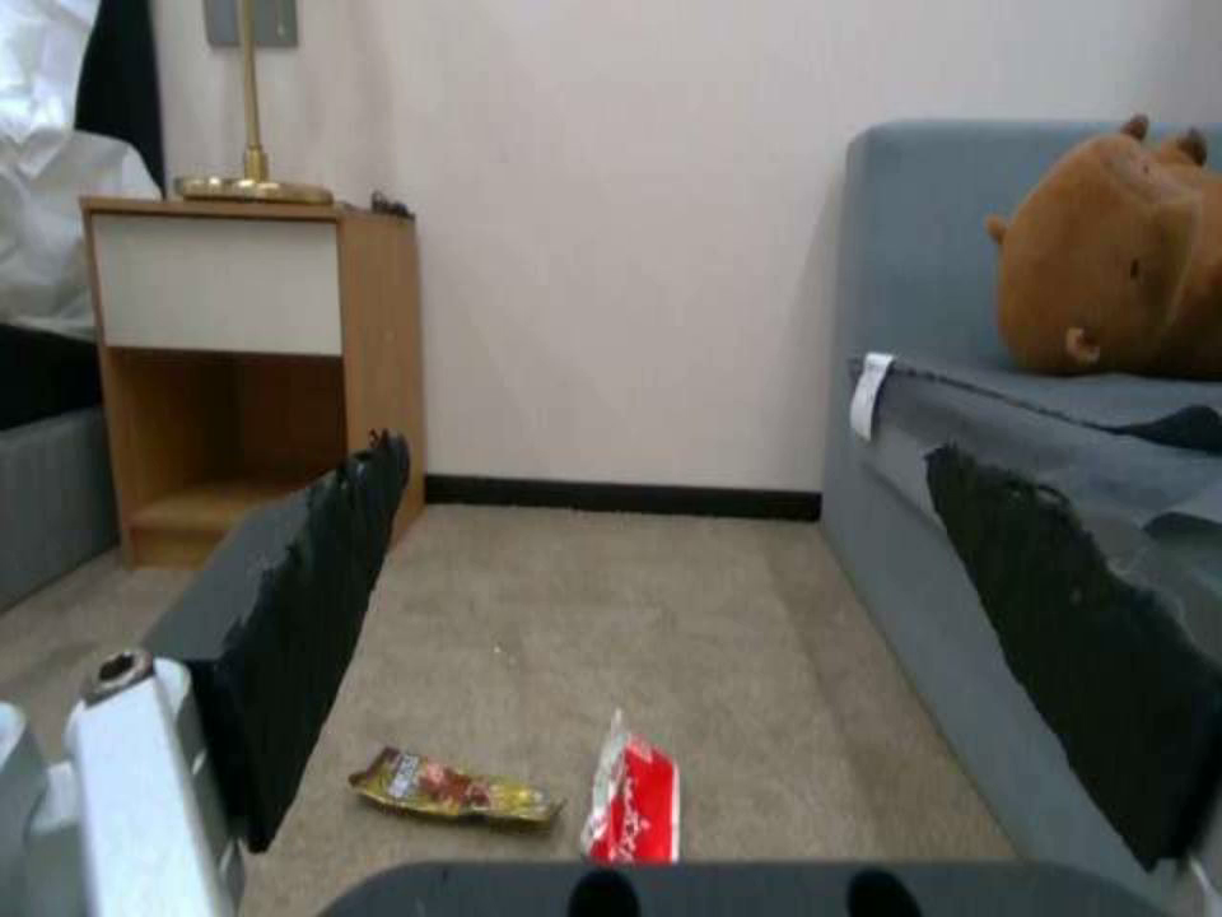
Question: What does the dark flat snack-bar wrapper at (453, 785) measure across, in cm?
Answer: 4.7cm wide.

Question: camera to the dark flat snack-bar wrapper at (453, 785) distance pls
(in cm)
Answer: 62.6cm or so.

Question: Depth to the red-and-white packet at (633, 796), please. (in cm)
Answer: 59.9cm.

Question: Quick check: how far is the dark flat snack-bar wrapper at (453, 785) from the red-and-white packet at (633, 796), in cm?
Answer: It comes to 18.3cm.

